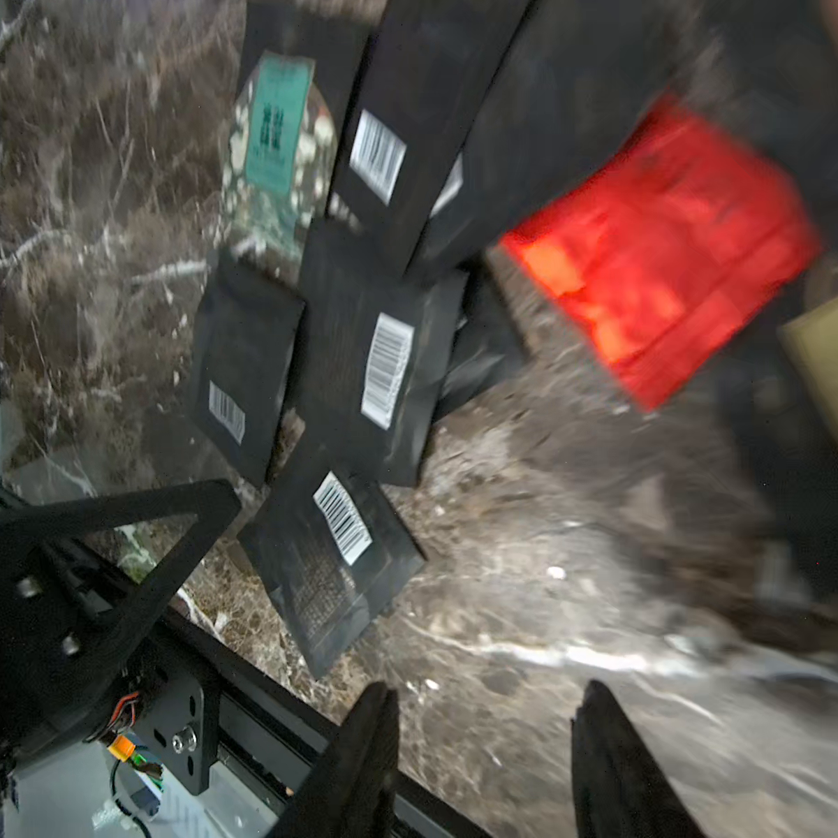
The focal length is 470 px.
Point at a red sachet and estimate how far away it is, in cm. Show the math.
Location: (664, 246)
Edges: (603, 168), (742, 327)
Size in pixels = √((742 − 603)² + (327 − 168)²) = 211 px
Real size ≈ 5.1 cm
Depth = focal length × real size ÷ size in pixels = 470 × 5.1 ÷ 211 = 11.4 cm
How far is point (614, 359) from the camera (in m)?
0.13
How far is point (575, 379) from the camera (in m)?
0.14
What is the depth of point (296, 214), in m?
0.20
